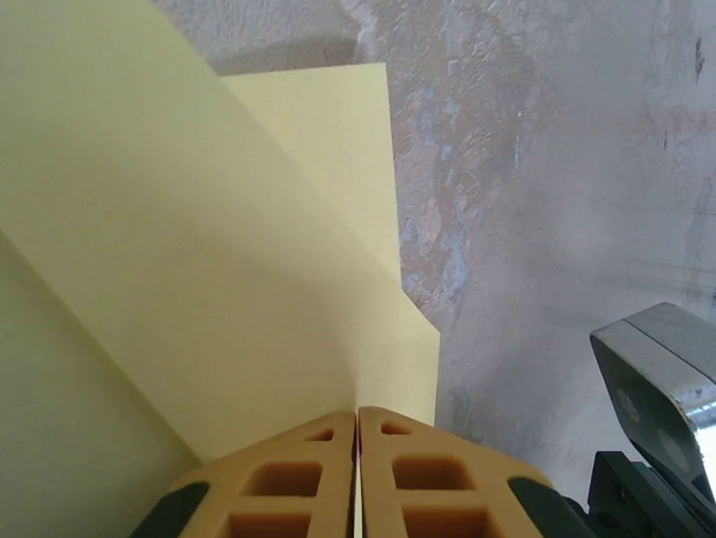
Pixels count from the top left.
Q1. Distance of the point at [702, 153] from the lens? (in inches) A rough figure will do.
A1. roughly 14 inches

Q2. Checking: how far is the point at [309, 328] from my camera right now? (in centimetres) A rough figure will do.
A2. roughly 9 centimetres

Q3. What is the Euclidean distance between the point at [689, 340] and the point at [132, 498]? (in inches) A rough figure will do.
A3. roughly 5 inches

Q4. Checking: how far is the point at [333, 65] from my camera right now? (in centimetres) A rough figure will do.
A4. roughly 8 centimetres

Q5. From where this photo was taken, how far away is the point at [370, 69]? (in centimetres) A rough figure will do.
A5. roughly 9 centimetres

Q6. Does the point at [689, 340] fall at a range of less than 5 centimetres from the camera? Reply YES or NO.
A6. NO

